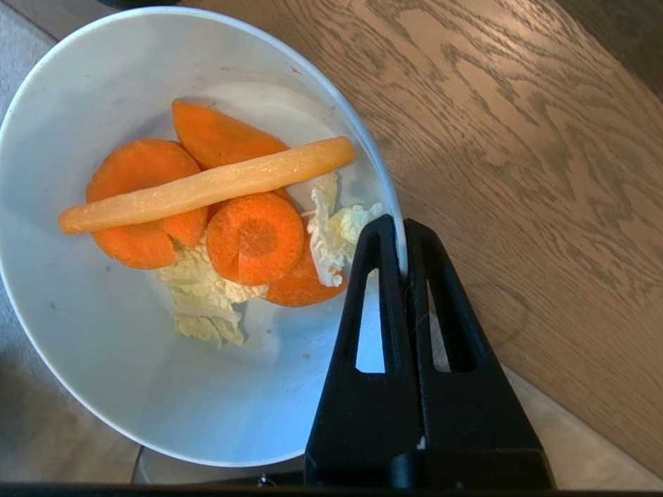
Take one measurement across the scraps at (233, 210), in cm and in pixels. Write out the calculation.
Actual size ≈ 7.6 cm
Endpoints: (150, 138), (334, 296)
Size in pixels = √((334 − 150)² + (296 − 138)²) = 243 px
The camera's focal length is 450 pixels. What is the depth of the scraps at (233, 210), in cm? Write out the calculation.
Distance from the camera = focal length × actual size ÷ size in pixels = 450 × 7.6 ÷ 243 = 14.1 cm
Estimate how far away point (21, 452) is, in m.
1.010
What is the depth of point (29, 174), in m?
0.128
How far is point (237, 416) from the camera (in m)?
0.140
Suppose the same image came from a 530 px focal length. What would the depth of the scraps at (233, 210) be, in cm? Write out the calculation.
Distance from the camera = focal length × actual size ÷ size in pixels = 530 × 7.6 ÷ 243 = 16.6 cm
